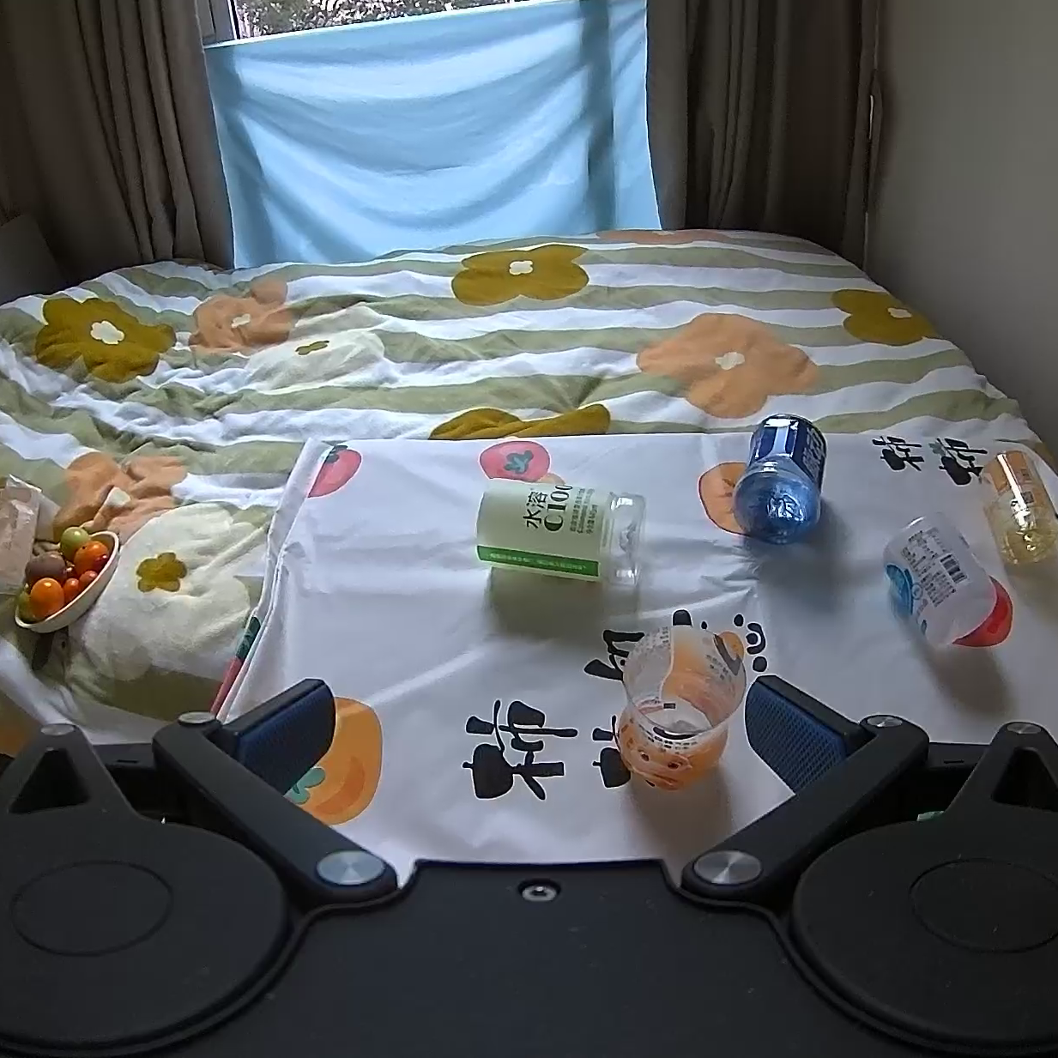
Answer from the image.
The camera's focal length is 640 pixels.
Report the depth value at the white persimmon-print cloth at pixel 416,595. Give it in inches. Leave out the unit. 17.6
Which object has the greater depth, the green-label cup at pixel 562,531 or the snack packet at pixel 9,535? snack packet
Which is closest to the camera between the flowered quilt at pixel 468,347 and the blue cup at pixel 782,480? blue cup
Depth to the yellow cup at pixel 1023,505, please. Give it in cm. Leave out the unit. 40.7
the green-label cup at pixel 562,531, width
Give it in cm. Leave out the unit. 6.1
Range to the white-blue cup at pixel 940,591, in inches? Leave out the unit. 14.1
